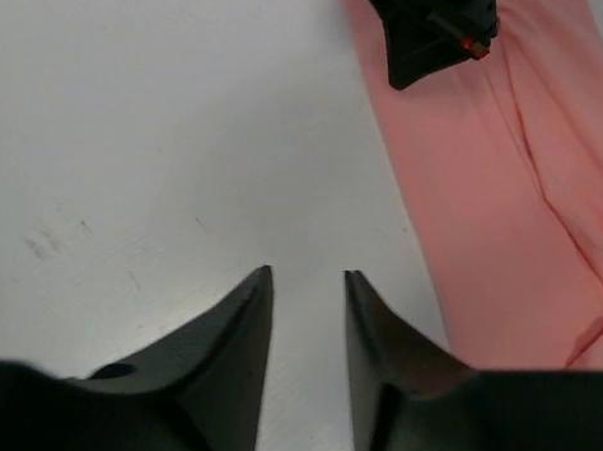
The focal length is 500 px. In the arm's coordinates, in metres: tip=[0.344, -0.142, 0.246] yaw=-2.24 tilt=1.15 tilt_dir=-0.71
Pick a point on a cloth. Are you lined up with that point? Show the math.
Cloth: at (519, 161)
Where the gripper would land if lowered straight down: (297, 324)
Error right in the image: about 0.184 m
Error up in the image: about 0.137 m
Image right, in the arm's axes = (cos(yaw), sin(yaw)) = (cos(-2.24), sin(-2.24)) = (-0.620, -0.784)
Image up, in the arm's axes = (-sin(yaw), cos(yaw)) = (0.784, -0.620)
Move = error right * image right + error up * image up = 0.184 * (-0.620, -0.784) + 0.137 * (0.784, -0.620) = (-0.007, -0.229) m
Goal = tip + move = (0.344, -0.142) + (-0.007, -0.229) = (0.337, -0.371) m
Length of the move = sqrt((-0.007)^2 + (-0.229)^2) = 0.229 m
Lined up (within 0.02 m)? 0.229 >= 0.02, so no
